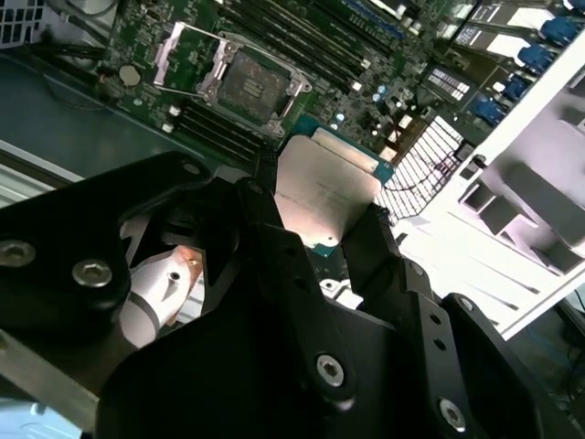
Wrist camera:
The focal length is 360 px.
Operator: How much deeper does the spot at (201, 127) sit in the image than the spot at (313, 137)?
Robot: Depth difference is 0.26 metres.
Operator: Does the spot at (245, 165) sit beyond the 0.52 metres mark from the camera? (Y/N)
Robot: N
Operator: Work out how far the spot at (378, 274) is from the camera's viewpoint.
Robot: It's 0.13 metres away.
